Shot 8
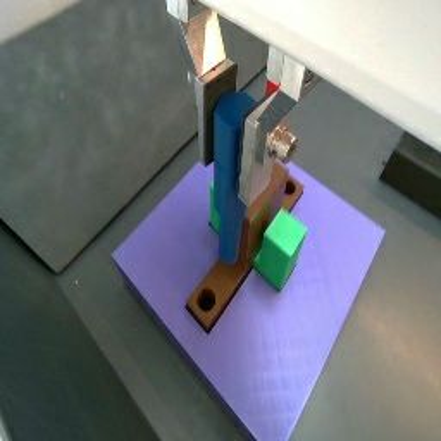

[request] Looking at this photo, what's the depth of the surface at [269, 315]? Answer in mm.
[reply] 276
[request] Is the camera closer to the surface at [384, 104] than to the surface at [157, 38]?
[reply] yes
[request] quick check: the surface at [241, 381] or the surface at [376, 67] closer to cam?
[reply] surface at [376, 67]
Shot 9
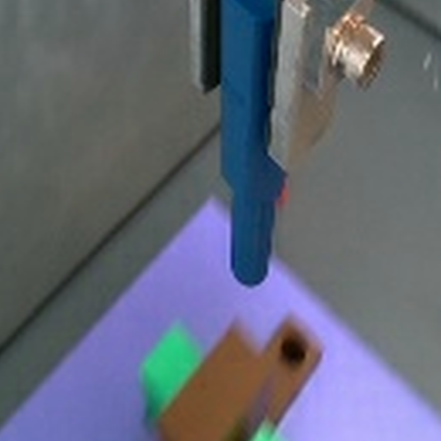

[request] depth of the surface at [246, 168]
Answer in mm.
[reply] 162
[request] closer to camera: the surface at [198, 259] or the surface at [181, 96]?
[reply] surface at [198, 259]
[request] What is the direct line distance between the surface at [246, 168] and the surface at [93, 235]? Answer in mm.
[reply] 336
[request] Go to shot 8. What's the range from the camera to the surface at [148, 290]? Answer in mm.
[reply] 293
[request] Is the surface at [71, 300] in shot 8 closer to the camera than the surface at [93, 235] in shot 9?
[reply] yes
